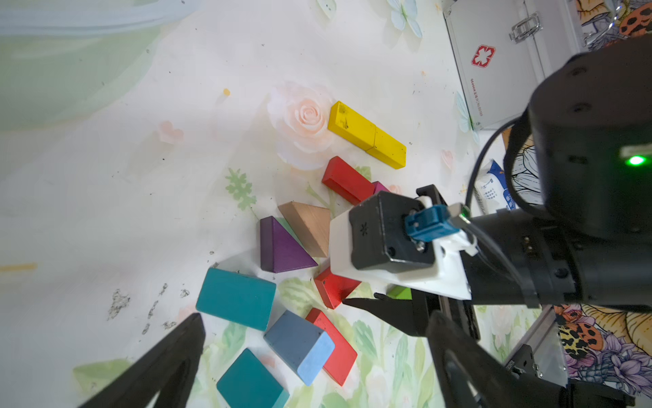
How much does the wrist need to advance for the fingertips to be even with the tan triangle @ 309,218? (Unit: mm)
Approx. 108mm
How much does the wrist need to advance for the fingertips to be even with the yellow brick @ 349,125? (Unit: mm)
Approx. 209mm
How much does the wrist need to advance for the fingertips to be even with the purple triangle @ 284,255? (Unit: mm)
Approx. 79mm
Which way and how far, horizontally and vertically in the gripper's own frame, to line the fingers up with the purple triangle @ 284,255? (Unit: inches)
1.1in to the left; 1.3in down
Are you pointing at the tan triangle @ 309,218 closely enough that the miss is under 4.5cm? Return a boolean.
True
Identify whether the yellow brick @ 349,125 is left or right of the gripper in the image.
Right
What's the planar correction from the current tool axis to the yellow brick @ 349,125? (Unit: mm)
36mm to the right; 39mm up
